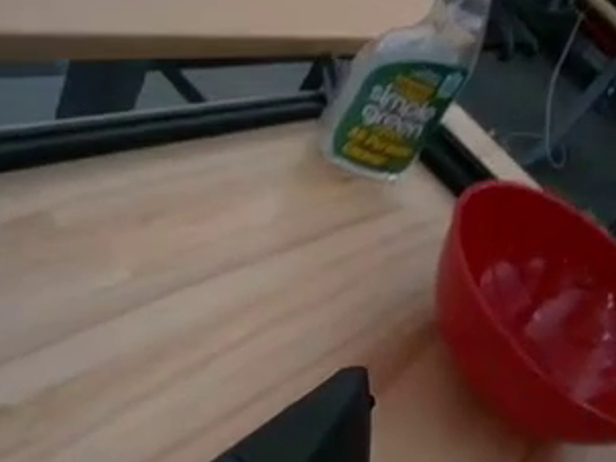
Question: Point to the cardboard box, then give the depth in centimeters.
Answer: There isn't a cardboard box in this view.

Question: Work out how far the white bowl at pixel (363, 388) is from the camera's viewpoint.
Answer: I can't tell, because I don't see any white bowl.

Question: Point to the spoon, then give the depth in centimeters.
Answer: I don't see the spoon anywhere in the frame.

